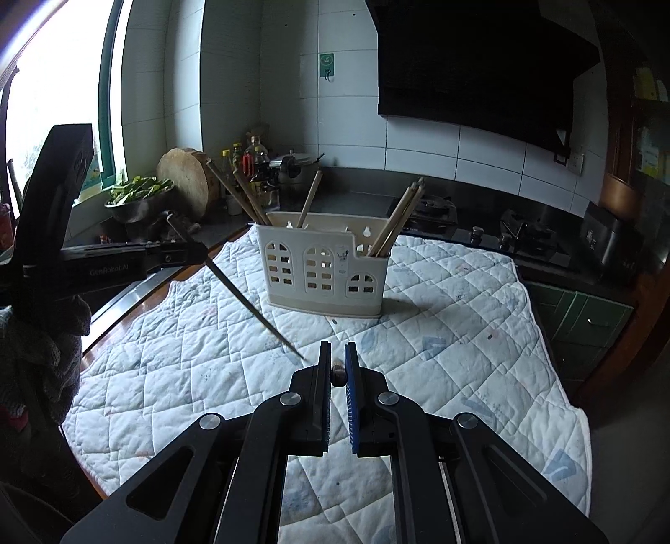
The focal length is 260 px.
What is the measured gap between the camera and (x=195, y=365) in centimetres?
31.7

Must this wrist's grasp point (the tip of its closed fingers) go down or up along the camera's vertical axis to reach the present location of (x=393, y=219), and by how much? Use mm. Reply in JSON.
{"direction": "up", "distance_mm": 111}

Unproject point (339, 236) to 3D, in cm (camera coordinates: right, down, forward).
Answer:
(0.7, -6.4, 33.4)

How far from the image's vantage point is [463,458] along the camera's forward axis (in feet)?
0.17

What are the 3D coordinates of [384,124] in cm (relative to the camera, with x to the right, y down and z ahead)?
(22.9, -72.6, 98.4)

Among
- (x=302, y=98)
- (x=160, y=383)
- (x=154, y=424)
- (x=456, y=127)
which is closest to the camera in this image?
(x=154, y=424)

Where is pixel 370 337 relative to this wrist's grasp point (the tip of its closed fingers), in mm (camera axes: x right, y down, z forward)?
(52, 39, 238)

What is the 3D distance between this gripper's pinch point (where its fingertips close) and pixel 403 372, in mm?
220

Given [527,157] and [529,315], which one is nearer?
[529,315]

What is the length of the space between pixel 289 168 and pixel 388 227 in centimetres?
78.0

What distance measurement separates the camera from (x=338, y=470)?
209 mm

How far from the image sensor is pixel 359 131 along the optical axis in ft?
3.41

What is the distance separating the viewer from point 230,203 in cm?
89.5

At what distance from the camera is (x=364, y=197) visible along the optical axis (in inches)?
43.45

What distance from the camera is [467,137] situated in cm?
88.8

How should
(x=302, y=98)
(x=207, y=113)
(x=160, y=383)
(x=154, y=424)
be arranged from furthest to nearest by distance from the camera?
(x=302, y=98)
(x=207, y=113)
(x=160, y=383)
(x=154, y=424)

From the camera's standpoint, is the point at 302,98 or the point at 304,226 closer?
the point at 304,226

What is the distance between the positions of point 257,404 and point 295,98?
51.19 inches

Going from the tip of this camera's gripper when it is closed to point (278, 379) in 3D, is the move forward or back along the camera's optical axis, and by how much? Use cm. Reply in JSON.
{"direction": "forward", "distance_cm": 17.4}

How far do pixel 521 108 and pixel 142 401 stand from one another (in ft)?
4.67

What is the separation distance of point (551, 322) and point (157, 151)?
172.9cm

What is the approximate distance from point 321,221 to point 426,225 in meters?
0.57

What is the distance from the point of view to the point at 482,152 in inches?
35.34

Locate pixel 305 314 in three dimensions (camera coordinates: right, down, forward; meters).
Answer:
(-0.045, 0.047, 0.413)

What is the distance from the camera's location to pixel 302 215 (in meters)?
0.32

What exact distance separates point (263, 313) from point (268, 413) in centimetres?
35.7
